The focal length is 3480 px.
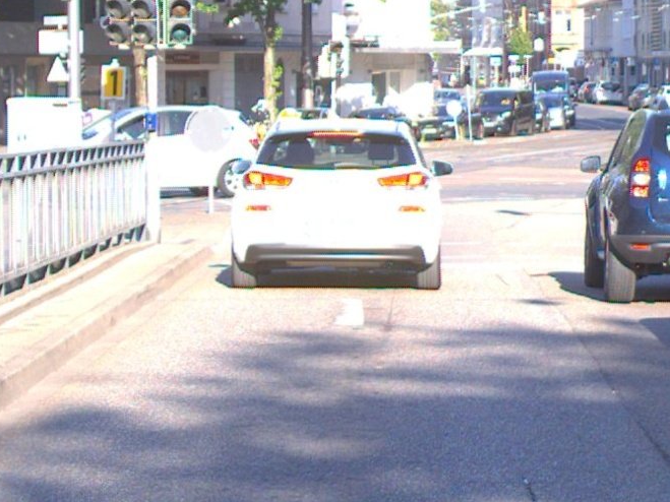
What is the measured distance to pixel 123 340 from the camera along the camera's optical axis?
892 inches

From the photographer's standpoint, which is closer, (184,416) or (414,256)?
(184,416)

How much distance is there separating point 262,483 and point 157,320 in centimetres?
1082

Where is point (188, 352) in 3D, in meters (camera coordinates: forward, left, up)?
(21.71, 0.91, -0.62)

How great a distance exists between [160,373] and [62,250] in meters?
5.42

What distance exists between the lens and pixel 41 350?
19901 millimetres

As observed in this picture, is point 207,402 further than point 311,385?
No

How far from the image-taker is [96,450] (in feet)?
50.9

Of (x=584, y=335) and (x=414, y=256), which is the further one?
(x=414, y=256)

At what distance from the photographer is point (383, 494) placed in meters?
13.9

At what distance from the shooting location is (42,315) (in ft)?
74.4

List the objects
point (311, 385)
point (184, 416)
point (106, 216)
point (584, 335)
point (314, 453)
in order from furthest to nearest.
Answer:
point (106, 216), point (584, 335), point (311, 385), point (184, 416), point (314, 453)

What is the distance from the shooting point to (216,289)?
2933cm

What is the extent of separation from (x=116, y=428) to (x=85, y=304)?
297 inches

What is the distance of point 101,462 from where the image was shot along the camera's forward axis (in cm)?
1507

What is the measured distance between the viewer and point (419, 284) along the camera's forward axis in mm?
30038

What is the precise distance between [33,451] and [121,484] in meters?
1.43

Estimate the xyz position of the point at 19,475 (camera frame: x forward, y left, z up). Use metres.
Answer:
(14.55, 1.31, -0.92)

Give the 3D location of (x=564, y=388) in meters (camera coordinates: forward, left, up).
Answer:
(19.17, -1.27, -0.75)

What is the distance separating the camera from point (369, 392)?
61.4 ft

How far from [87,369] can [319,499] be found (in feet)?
21.7

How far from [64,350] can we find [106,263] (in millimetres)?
8840

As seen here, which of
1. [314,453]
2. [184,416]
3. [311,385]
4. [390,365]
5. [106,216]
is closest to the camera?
[314,453]
